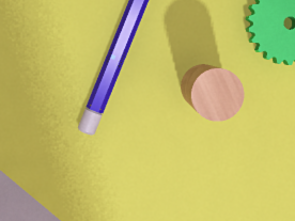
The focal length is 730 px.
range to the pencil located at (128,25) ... 39 centimetres
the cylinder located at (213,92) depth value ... 34 centimetres
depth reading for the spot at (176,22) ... 40 centimetres
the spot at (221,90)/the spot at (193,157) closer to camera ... The spot at (221,90)
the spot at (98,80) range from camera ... 39 centimetres
